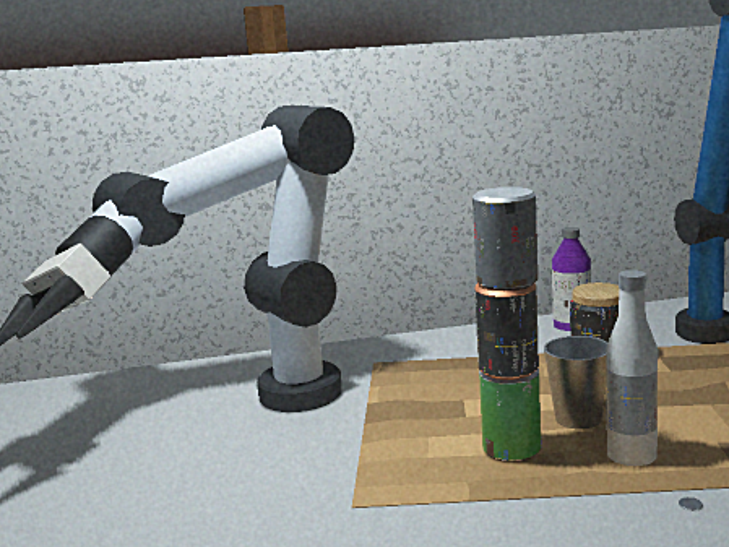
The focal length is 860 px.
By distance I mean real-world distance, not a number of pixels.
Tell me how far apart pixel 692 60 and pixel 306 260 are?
91.1 centimetres

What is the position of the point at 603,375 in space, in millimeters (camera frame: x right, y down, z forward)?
(309, 133, 1093)

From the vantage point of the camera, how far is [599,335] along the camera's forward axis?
126.7 centimetres

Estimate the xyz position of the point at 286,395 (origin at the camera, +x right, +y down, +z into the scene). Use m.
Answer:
(-0.110, 0.173, 1.237)

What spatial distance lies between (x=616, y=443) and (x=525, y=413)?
0.115 metres

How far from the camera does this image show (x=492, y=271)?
0.985 m

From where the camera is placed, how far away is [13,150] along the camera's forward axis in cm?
149.0

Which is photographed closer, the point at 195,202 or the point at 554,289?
the point at 195,202

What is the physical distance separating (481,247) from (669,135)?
0.841 meters

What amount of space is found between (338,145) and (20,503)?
605 millimetres

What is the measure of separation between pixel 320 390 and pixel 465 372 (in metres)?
0.235

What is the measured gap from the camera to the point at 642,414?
0.992 metres

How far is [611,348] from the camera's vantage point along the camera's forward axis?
3.261 feet

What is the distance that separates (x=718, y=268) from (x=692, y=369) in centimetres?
18.6

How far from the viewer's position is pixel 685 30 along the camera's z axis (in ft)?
5.232

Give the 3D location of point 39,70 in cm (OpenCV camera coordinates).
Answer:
(-54.1, -34.0, 146.2)

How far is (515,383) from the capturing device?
3.330 ft

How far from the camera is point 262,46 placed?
8.817ft

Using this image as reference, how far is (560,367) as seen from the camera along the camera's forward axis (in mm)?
1090
